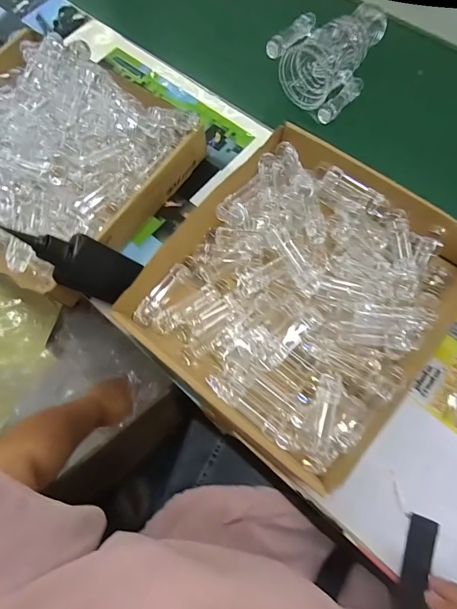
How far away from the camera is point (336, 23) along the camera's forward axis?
1.577 feet

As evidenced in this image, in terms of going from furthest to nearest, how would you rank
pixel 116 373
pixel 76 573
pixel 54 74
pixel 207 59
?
pixel 207 59 > pixel 116 373 > pixel 54 74 > pixel 76 573

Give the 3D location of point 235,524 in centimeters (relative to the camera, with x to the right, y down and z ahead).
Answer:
(0.9, 27.1, 42.6)

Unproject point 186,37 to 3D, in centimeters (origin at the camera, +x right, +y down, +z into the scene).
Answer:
(-13.6, -86.7, 110.2)

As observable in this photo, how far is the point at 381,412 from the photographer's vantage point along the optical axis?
1.044 feet

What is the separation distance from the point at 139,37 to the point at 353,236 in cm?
114.0

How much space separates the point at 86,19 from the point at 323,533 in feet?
2.773

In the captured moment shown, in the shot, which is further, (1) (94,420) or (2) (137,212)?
(1) (94,420)

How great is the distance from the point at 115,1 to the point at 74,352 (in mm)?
1069

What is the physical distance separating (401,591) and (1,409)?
585mm

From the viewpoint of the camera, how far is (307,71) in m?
0.490

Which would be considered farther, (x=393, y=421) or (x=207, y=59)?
(x=207, y=59)

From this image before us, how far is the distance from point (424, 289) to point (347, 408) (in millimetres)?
160

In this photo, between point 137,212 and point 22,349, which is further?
point 22,349

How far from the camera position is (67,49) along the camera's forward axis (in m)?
0.442

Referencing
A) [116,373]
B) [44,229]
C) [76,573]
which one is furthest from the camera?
[116,373]

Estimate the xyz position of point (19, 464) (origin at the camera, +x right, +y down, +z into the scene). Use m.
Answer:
(-0.208, 0.160, 0.345)

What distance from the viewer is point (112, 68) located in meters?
0.530

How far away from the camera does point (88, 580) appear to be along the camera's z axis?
200 millimetres

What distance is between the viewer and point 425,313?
34.6 centimetres

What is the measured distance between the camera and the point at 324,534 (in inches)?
17.09

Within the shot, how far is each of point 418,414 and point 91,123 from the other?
0.545 m

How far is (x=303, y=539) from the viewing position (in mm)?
418
